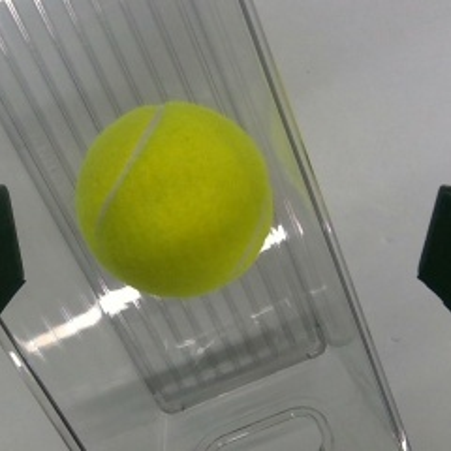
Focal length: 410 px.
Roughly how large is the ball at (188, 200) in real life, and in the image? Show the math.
Real span ~ 6.2 cm
Edges: (76, 200), (273, 200)
Apparent span = 273 - 76 = 197 px
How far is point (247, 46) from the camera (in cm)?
16.8
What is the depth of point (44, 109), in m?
0.169
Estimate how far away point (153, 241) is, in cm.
11.8
